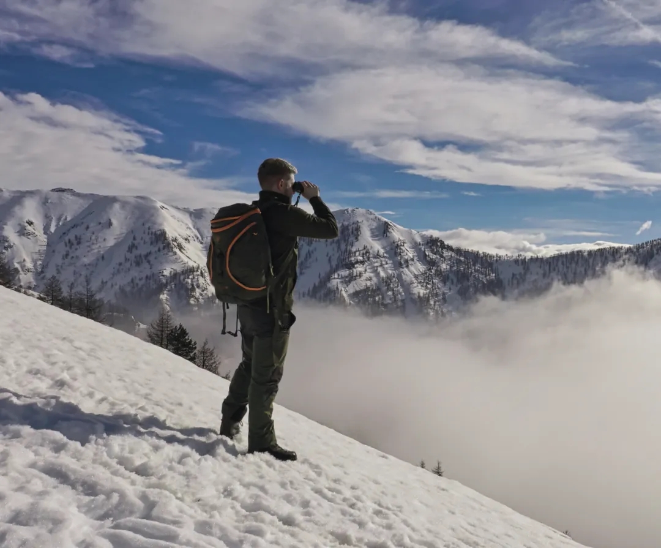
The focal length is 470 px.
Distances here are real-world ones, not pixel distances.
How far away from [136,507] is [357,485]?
3696 mm

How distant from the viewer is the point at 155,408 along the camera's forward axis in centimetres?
824

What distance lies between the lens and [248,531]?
4.85m

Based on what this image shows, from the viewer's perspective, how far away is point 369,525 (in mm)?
5883

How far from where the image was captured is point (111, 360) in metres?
11.0

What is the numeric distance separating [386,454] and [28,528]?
9.24 meters

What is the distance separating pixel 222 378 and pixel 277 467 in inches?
380

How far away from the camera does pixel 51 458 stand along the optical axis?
16.8ft

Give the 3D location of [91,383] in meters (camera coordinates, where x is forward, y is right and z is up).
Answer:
(8.52, -4.31, -1.97)

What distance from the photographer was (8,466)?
475 centimetres

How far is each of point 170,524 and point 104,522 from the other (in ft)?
1.91

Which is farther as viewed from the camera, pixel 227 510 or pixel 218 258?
pixel 218 258

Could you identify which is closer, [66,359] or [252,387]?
[252,387]

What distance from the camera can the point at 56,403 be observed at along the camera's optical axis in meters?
6.85

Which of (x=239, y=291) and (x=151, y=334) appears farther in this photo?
(x=151, y=334)

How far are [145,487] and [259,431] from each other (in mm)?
2083

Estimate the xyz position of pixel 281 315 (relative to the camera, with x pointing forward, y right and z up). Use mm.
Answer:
(6695, -698, -590)

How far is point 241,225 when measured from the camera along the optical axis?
20.5 ft

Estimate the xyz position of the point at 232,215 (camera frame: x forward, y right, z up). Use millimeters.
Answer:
(6320, -1314, 778)

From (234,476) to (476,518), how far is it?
14.8 feet

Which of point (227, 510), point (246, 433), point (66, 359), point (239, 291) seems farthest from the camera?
point (66, 359)

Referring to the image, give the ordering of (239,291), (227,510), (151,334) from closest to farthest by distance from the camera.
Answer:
(227,510), (239,291), (151,334)

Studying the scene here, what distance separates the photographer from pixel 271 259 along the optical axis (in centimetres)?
656
